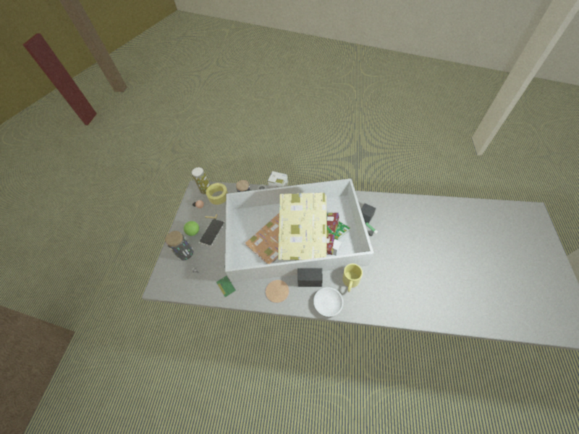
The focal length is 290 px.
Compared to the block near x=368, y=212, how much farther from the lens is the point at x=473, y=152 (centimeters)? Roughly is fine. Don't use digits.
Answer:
One hundred nine centimetres
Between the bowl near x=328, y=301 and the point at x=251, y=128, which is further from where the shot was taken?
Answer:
The point at x=251, y=128
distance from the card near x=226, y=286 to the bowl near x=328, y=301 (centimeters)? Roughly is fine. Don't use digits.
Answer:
Forty-four centimetres
